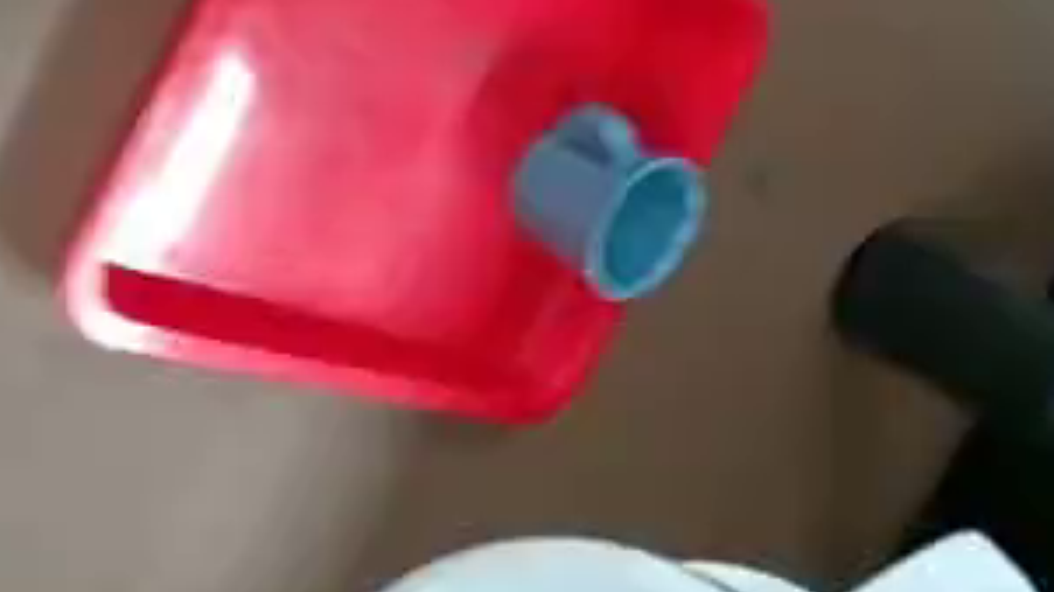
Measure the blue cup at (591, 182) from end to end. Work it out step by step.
True size ≈ 9.3 cm
Endpoints: (541, 139), (682, 260)
Apparent size = √((682 − 541)² + (260 − 139)²) = 186 px
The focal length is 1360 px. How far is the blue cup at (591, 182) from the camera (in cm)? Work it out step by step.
Depth = focal length × true size ÷ apparent size = 1360 × 9.3 ÷ 186 = 68.0 cm
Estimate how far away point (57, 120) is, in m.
0.487
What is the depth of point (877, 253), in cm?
100.3
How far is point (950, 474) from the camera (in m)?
1.331
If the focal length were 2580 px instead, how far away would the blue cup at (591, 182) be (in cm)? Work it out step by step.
Depth = focal length × true size ÷ apparent size = 2580 × 9.3 ÷ 186 = 129.0 cm
